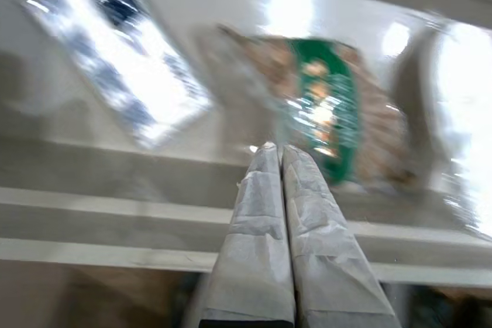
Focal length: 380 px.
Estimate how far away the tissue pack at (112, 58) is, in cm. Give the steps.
Physical span ≈ 9.4 cm
Edges: (86, 78), (158, 26)
Apparent span = √((158 - 86)² + (78 - 26)²) = 89 px
Distance from the camera = focal length × physical span / apparent span = 380 × 9.4 / 89 = 40.1 cm
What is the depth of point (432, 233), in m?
0.408
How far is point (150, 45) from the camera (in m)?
0.409
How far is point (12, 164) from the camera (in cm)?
37.8
